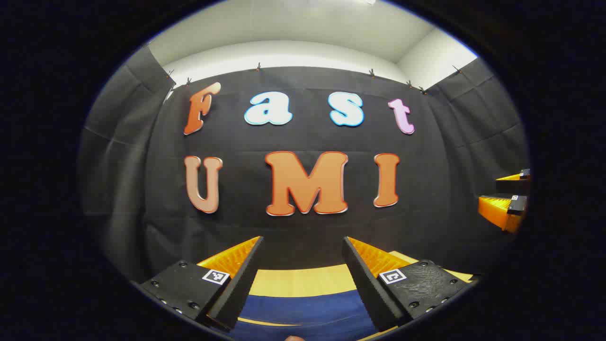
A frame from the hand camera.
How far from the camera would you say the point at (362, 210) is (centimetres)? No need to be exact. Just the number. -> 69
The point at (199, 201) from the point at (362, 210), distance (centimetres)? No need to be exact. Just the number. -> 84
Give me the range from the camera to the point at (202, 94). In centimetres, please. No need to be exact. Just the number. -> 70
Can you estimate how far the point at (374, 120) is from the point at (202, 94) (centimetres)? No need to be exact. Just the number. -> 109
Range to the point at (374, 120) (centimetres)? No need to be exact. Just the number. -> 73
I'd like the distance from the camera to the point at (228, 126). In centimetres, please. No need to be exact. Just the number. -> 69
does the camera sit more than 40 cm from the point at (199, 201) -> yep
